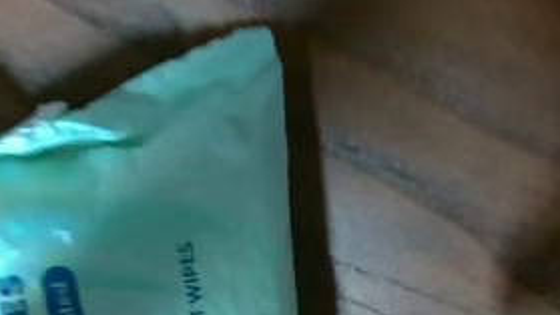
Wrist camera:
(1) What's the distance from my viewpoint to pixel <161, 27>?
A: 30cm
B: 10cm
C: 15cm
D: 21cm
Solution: B
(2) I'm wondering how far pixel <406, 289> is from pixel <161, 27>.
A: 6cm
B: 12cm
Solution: A
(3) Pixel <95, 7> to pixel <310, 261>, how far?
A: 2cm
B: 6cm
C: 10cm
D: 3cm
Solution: B
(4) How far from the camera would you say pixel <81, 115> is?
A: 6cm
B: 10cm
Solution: B
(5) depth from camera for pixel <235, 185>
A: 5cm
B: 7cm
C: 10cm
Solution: C
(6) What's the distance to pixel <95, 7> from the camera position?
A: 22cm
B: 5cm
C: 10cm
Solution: C
